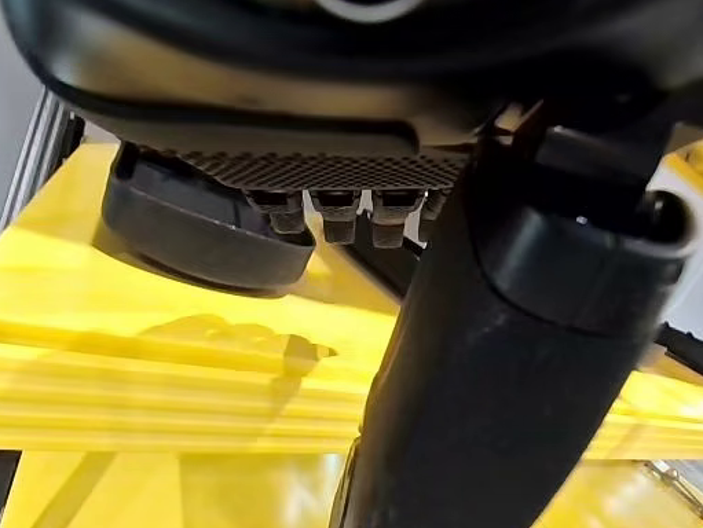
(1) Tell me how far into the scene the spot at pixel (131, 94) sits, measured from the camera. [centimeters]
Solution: Roughly 5.9 cm.
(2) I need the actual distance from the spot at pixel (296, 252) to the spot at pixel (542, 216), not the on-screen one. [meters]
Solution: Straight line: 0.244 m.
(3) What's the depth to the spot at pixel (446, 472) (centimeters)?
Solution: I'd say 6.8 cm.
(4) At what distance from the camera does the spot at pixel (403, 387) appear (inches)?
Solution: Somewhere near 2.7 in.
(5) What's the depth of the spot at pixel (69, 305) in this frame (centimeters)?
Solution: 19.2 cm from the camera.
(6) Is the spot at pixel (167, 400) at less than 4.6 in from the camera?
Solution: no
